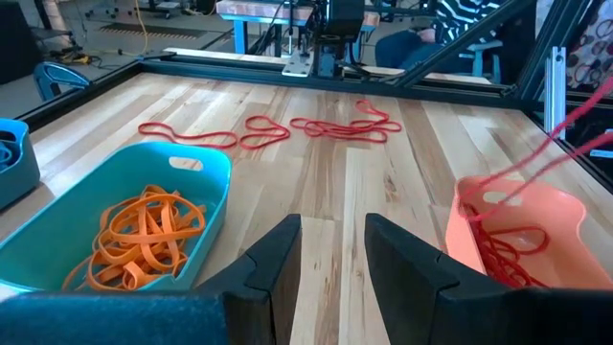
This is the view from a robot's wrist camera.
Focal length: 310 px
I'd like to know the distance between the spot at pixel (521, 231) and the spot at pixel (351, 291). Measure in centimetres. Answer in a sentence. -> The Euclidean distance from the spot at pixel (521, 231) to the spot at pixel (351, 291) measures 17.0 cm.
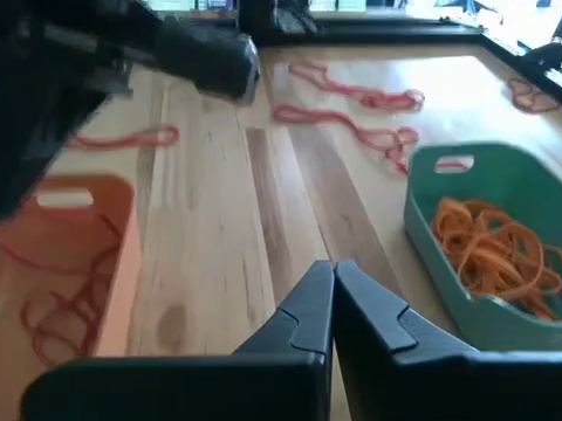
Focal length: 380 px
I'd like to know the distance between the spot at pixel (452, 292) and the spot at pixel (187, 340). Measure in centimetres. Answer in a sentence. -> The Euclidean distance from the spot at pixel (452, 292) to the spot at pixel (187, 340) measures 16.3 cm.
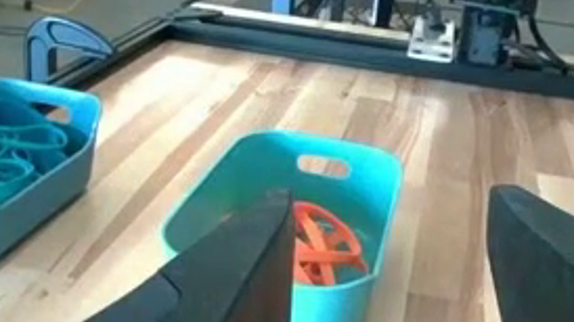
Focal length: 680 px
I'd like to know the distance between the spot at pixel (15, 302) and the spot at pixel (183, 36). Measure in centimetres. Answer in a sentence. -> The Euclidean distance from the spot at pixel (15, 302) to the spot at pixel (183, 36) measures 48.6 cm.
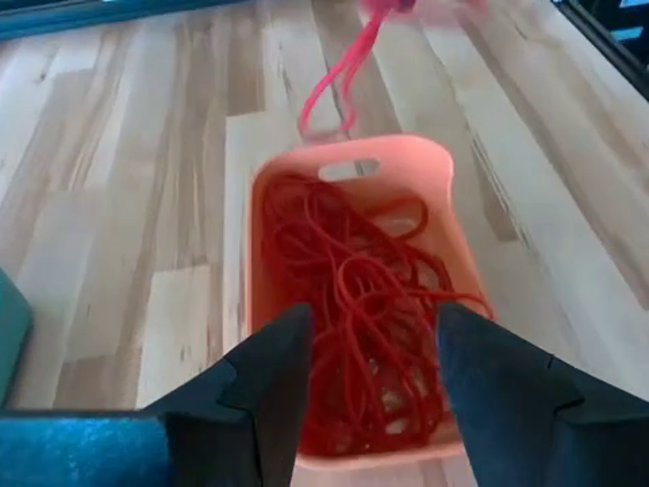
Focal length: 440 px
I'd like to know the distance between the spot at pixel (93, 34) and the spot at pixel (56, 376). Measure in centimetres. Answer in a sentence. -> The Euclidean distance from the spot at pixel (93, 34) to the spot at pixel (56, 376) measures 38.5 cm.
